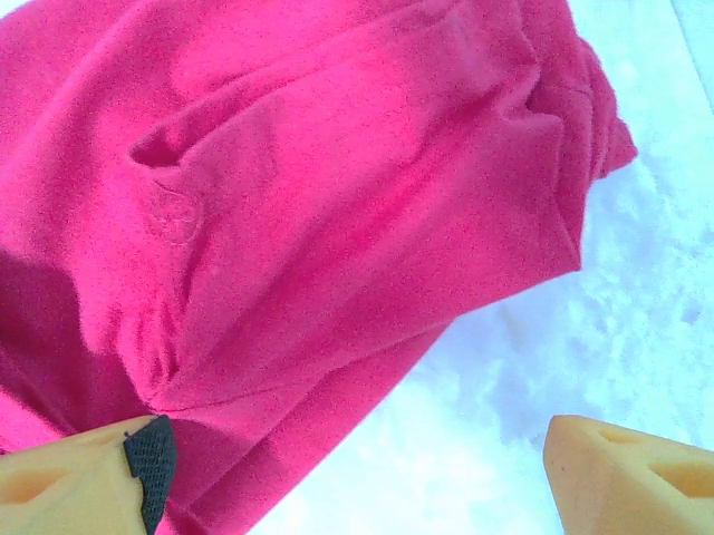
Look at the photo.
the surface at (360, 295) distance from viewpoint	5.9 inches.
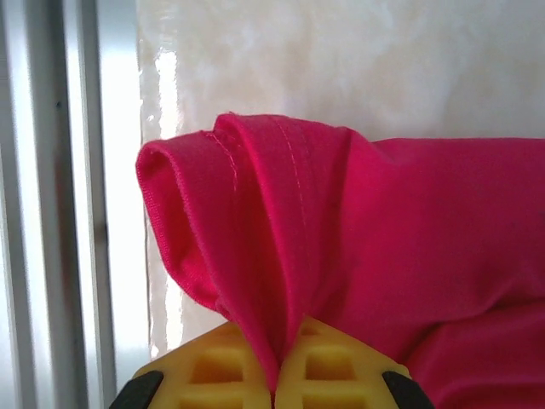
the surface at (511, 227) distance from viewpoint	4.9 inches.
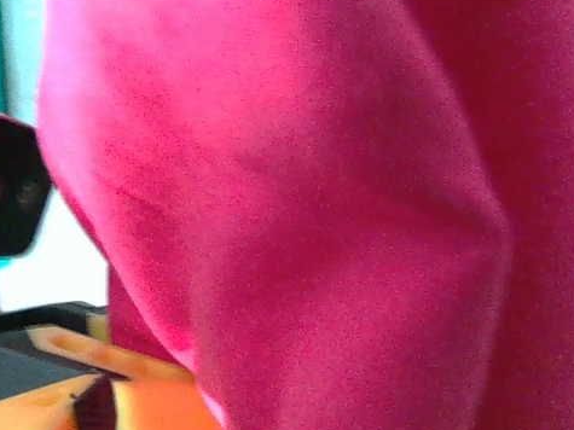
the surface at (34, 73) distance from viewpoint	12.9 inches.
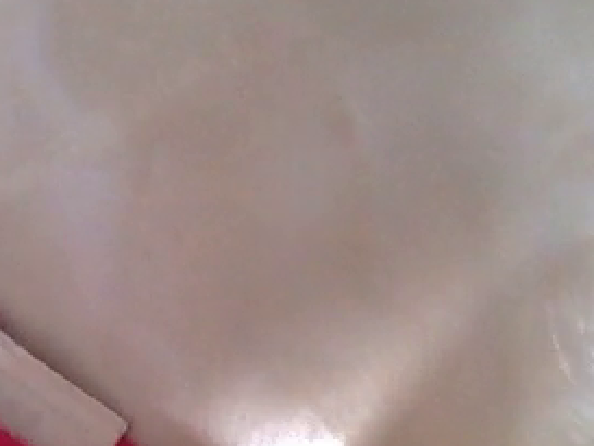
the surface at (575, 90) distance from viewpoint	3.1 inches.
